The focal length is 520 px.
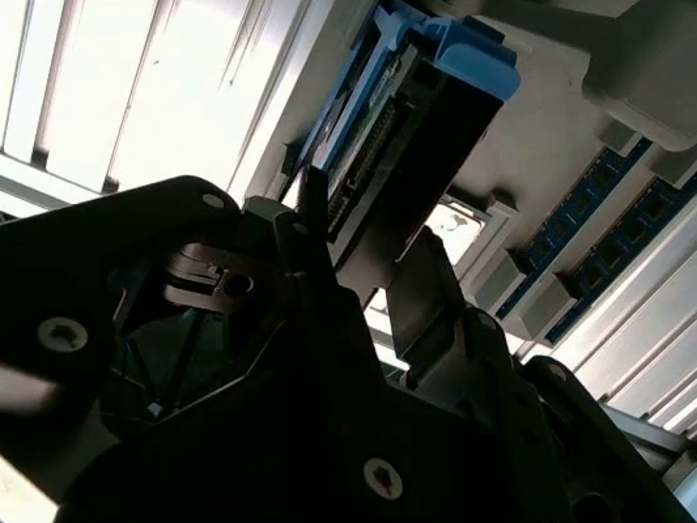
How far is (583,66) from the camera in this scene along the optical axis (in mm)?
140

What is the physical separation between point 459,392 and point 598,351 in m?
0.288

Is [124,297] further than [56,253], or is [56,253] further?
[124,297]

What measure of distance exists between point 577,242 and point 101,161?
0.894 ft

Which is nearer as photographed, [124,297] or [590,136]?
[124,297]

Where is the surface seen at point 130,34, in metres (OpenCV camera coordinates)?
(-0.106, -0.110, 0.245)

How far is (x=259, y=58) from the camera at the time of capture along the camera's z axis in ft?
0.829

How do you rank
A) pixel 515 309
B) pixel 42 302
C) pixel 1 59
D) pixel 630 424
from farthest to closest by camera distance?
pixel 630 424
pixel 515 309
pixel 1 59
pixel 42 302

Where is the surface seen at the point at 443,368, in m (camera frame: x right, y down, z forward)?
(0.021, 0.024, 0.117)

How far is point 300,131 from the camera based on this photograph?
0.885ft

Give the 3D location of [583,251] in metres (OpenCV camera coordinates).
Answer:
(0.137, -0.006, 0.307)

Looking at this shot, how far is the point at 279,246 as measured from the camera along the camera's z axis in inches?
4.32

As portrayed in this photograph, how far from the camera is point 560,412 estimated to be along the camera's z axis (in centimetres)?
11.4

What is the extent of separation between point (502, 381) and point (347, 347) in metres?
0.034

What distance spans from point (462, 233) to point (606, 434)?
182 mm

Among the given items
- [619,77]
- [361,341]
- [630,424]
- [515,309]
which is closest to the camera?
[361,341]

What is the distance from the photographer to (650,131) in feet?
0.422

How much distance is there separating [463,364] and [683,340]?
1.022 ft

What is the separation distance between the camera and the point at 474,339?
113 mm

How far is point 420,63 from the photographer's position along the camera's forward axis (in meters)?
0.110

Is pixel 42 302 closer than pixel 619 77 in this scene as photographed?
Yes

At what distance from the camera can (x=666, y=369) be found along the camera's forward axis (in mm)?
362
